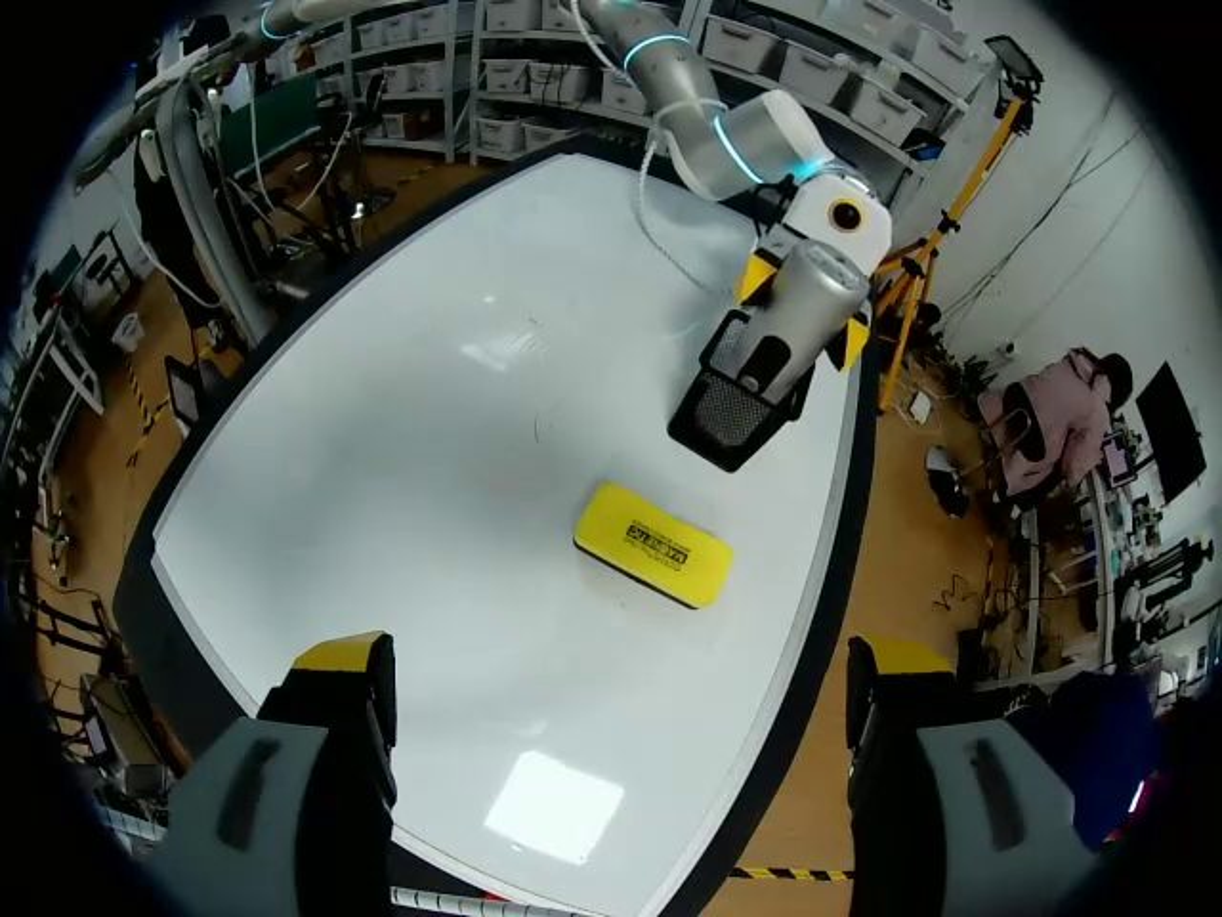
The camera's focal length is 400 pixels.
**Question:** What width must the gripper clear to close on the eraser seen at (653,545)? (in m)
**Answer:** about 0.050 meters

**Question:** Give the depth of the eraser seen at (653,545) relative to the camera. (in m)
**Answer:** about 0.274 meters

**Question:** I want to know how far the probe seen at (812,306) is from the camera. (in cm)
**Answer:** about 18.3 centimeters

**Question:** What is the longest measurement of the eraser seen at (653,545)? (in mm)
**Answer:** about 111 millimeters

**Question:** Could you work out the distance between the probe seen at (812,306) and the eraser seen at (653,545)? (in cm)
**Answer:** about 18.3 centimeters

